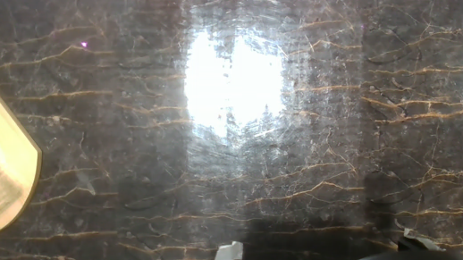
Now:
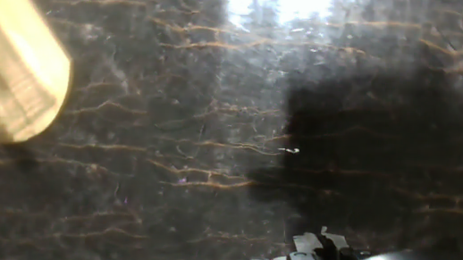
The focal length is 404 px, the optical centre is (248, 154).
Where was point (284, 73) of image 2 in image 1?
[248, 140]
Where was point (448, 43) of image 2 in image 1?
[387, 98]
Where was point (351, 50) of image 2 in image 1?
[305, 113]
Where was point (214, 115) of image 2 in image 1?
[184, 188]
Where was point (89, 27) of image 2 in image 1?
[57, 118]
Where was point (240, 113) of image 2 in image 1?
[211, 182]
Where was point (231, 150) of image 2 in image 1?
[204, 221]
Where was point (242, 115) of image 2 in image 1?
[212, 184]
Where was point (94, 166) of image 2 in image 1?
[61, 258]
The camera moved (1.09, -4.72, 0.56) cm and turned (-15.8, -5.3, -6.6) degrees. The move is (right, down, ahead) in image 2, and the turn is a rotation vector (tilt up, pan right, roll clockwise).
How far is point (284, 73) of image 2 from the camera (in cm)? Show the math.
In image 1: (248, 140)
Lens distortion: small
Without the rotation = (248, 140) rotated by (15.8, 5.3, 6.6) degrees = (295, 27)
Disparity in y = 27 − 73 = -46 px
Pixels from centre = 27 − 154 = -127 px
Depth = (focal length × move down − pixels from centre × move ahead) ÷ disparity = (404 × (-4.72) − (-127) × 0.56) ÷ (-46) = (-1906.88 − (-71.12)) ÷ (-46) = -1835.76 ÷ (-46) = 39.9 cm
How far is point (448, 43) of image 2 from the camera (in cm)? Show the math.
In image 1: (387, 98)
Lens distortion: small
Without the rotation = (387, 98) rotated by (15.8, 5.3, 6.6) degrees = (456, -7)
Disparity in y = -7 − 43 = -50 px
Pixels from centre = -7 − 154 = -161 px
Depth = (focal length × move down − pixels from centre × move ahead) ÷ disparity = (404 × (-4.72) − (-161) × 0.56) ÷ (-50) = (-1906.88 − (-90.16)) ÷ (-50) = -1816.72 ÷ (-50) = 36.3 cm
